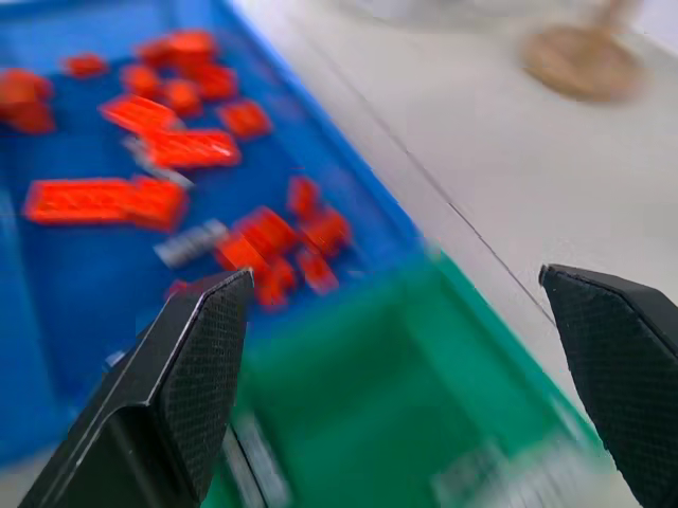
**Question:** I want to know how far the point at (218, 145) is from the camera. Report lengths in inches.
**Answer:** 12.6 inches

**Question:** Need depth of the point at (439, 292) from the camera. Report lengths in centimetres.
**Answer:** 25.7 centimetres

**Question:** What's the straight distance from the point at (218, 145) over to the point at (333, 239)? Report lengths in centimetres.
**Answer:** 12.1 centimetres

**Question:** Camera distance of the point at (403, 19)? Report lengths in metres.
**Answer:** 0.492 metres

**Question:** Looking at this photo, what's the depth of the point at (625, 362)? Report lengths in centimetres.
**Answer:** 7.3 centimetres

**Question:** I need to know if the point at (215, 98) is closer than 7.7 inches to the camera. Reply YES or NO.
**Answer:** NO

